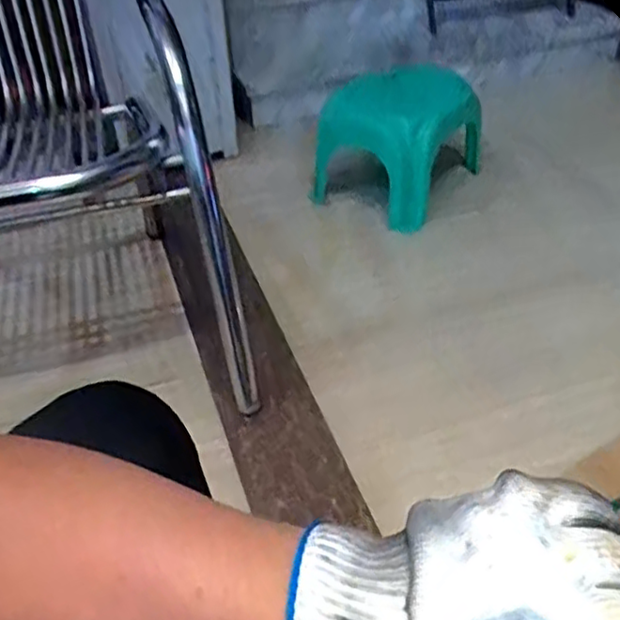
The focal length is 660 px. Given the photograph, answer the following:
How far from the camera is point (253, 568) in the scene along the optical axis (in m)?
0.264

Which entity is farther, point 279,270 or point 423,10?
point 423,10

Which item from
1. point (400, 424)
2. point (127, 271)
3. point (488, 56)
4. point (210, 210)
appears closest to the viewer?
point (210, 210)

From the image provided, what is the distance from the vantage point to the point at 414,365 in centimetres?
114.5

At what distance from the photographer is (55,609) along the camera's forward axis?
0.873 feet

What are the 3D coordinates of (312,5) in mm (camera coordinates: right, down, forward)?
(8, -1034, 2254)

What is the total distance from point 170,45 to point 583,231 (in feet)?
2.967

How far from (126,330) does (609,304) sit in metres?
0.861

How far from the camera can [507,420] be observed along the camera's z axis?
104.1cm

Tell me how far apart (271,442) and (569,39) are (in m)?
1.993

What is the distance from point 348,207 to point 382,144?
0.166 metres

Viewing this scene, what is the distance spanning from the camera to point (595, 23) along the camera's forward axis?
235.3 cm

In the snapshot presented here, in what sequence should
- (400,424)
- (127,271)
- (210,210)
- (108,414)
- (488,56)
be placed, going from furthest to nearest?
(488,56) > (127,271) > (400,424) > (210,210) > (108,414)

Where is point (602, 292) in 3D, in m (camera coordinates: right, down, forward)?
(0.536, -0.032, 1.218)

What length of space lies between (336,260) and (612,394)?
607 millimetres

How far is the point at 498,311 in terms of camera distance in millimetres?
1165

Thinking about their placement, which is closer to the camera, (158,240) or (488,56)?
(158,240)

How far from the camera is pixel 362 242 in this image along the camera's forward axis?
1457 millimetres

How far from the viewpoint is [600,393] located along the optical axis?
1084 millimetres

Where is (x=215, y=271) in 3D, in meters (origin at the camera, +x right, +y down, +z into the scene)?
(-0.145, -0.060, 1.022)

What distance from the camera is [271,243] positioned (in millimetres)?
1507

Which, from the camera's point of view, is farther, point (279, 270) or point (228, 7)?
point (228, 7)

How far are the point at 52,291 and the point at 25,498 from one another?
1154 millimetres
